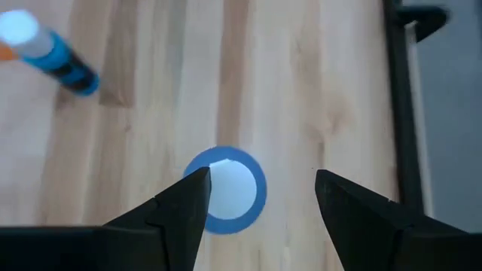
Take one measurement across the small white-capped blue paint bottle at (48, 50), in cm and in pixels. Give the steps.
Physical size ≈ 3.2 cm
Opposite edges: (36, 67), (60, 36)
Size in the image = √((60 − 36)² + (67 − 36)²) = 39 px
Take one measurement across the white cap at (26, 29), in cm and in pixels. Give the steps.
Physical size ≈ 2.6 cm
Opposite edges: (15, 49), (34, 17)
Size in the image = √((34 − 15)² + (49 − 17)²) = 37 px
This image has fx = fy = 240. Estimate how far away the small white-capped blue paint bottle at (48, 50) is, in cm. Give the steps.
Distance from the camera = focal length × physical size / size in the image = 240 × 3.2 / 39 = 19.7 cm
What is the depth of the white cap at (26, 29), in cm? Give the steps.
Distance from the camera = focal length × physical size / size in the image = 240 × 2.6 / 37 = 16.9 cm
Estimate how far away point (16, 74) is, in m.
0.259
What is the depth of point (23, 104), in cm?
25.5
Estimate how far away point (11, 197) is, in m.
0.239
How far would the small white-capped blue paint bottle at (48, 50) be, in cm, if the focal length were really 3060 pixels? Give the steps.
Distance from the camera = focal length × physical size / size in the image = 3060 × 3.2 / 39 = 251.1 cm
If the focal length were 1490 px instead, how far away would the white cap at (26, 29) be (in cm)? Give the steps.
Distance from the camera = focal length × physical size / size in the image = 1490 × 2.6 / 37 = 104.7 cm
